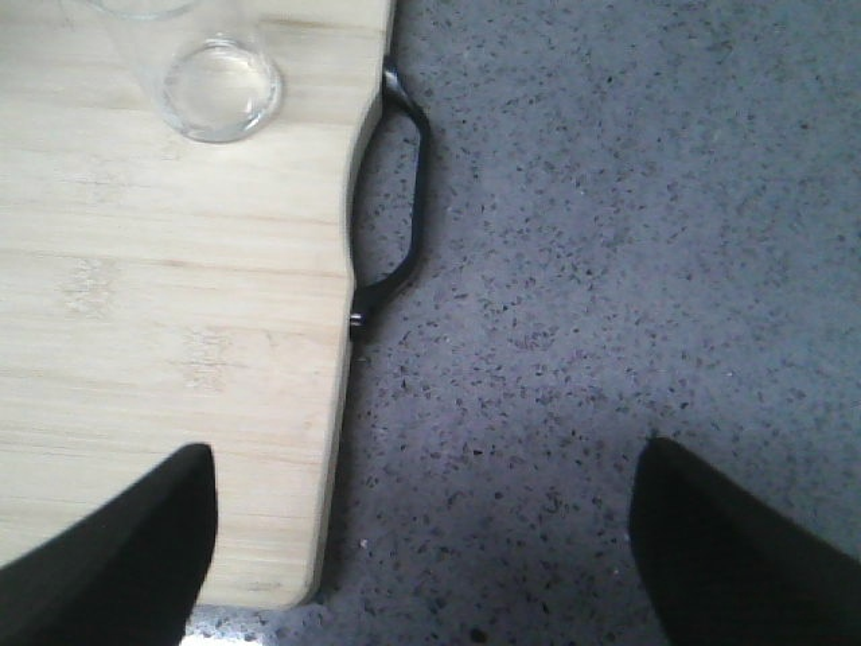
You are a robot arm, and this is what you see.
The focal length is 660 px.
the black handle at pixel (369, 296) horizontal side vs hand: Left
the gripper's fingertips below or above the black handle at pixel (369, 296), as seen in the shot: Below
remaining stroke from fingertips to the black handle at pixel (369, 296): 10.6 centimetres
